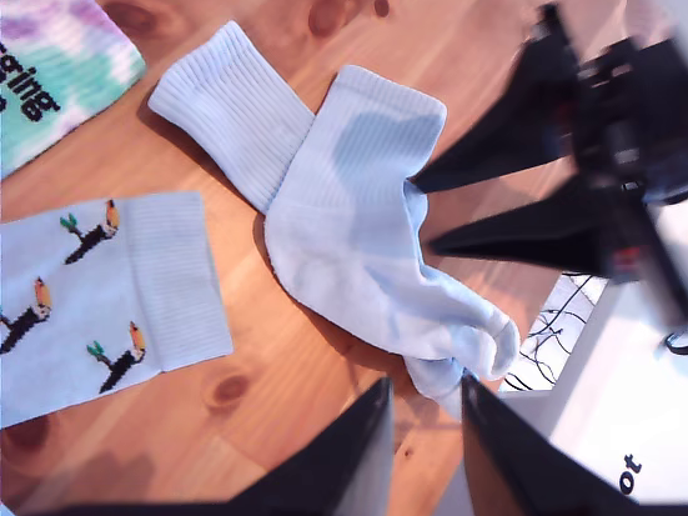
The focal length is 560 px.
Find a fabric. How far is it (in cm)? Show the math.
Pixel: (113, 301)
Edges: (78, 203), (118, 389)
Size in pixels = √((118 − 78)² + (389 − 203)²) = 190 px
Actual size ≈ 8.2 cm
Distance = focal length × actual size ÷ size in pixels = 560 × 8.2 ÷ 190 = 24.2 cm
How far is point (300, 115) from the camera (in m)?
0.307
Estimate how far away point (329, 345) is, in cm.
30.6
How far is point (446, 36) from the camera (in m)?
0.379
